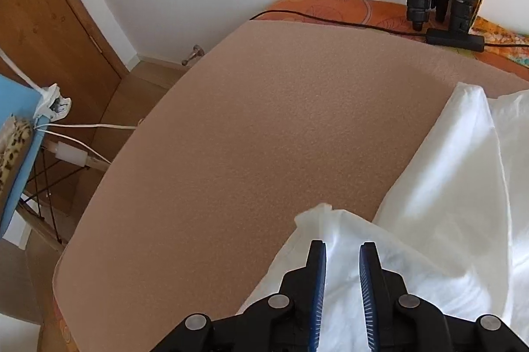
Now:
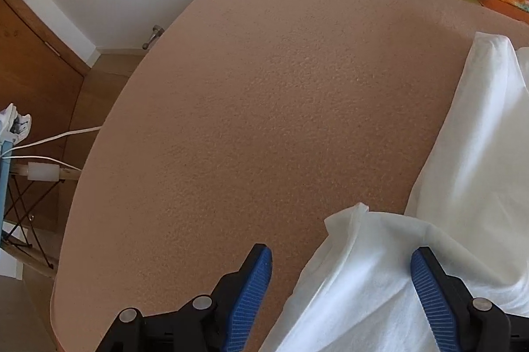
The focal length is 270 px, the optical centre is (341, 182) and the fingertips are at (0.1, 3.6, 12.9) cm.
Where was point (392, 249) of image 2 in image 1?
[348, 245]
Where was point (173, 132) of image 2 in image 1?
[199, 141]
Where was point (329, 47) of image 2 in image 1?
[336, 88]
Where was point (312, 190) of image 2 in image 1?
[302, 197]
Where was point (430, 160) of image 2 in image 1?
[396, 182]
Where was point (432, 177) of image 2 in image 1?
[395, 194]
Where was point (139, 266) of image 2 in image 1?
[146, 249]
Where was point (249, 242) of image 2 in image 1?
[245, 232]
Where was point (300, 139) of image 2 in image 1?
[300, 157]
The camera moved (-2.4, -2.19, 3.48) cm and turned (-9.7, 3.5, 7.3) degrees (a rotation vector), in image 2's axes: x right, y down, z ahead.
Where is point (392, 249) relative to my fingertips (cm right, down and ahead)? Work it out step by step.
Same point in image 1: (348, 245)
Lens distortion: small
Corrected for the turn = (348, 245) rotated by (9.7, -3.5, -7.3) degrees = (336, 198)
Parallax in x = 336 − 392 = -56 px
Pixels from centre = 336 − 341 = -5 px
Depth = (focal length × move right − pixels from centre × move ahead) ÷ parallax = (270 × (-2.4) − (-5) × 3.48) ÷ (-56) = (-648 − (-17.4)) ÷ (-56) = -630.6 ÷ (-56) = 11.3 cm
Right of the camera = (x − centre x) × depth ÷ focal length = (392 − 341) × 11.3 ÷ 270 = 2.1 cm
Down from the camera = (y − centre y) × depth ÷ focal length = (249 − 182) × 11.3 ÷ 270 = 2.8 cm
Offset = (right, down, depth) − fingertips = (2.1, 2.8, 11.3) − (0.1, 3.6, 12.9) = (2.0, -0.8, -1.6) cm
Would closing now pinch that exact spot? maybe
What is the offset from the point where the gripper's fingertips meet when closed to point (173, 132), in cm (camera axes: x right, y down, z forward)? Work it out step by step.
Same point in image 1: (199, 141)
Lens distortion: too large to triangulate
Estimated depth ≈ 18.5 cm
Right of the camera ≈ -13.5 cm
Down from the camera ≈ -4.0 cm
Offset = (right, down, depth) − fingertips = (-13.5, -4.0, 18.5) − (0.1, 3.6, 12.9) = (-13.6, -7.6, 5.6) cm
Would closing now pinch that exact spot? no
